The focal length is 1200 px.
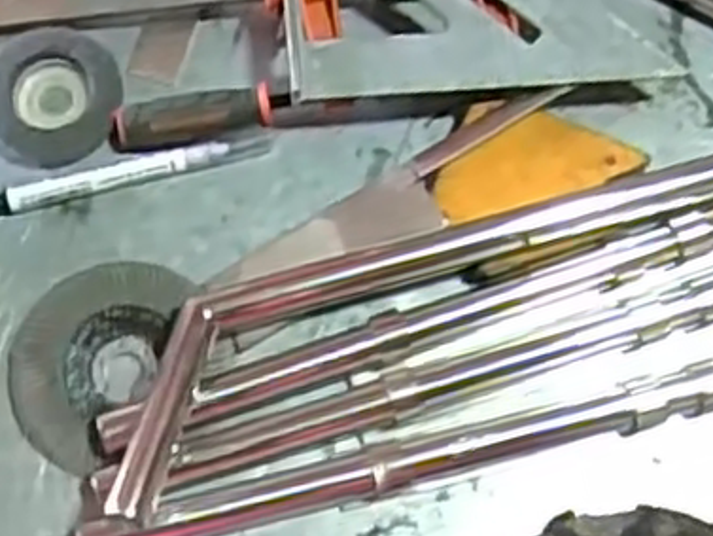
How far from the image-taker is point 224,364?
1.735ft

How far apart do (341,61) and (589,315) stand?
0.16 metres

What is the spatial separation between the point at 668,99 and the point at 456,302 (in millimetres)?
155

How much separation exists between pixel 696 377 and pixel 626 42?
157mm

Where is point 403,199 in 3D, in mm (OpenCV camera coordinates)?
(21, -31, 549)

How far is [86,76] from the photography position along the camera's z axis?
56.9 centimetres

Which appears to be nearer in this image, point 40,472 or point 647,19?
point 40,472

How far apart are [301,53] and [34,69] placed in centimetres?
13.3

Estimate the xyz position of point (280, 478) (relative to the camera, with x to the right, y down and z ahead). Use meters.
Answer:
(-0.033, 0.091, 0.520)

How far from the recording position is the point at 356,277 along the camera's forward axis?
1.763 ft

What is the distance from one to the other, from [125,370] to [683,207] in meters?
0.26

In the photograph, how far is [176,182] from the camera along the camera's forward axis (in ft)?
1.84

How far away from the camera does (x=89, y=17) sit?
0.58 metres

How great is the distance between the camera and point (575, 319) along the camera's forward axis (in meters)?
0.54

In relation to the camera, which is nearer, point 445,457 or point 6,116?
point 445,457

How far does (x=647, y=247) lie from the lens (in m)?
0.54

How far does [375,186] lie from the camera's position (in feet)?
1.82

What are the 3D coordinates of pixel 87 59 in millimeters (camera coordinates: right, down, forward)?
(-129, -100, 569)

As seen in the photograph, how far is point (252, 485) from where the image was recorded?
1.697 ft

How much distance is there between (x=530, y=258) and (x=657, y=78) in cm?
11.3
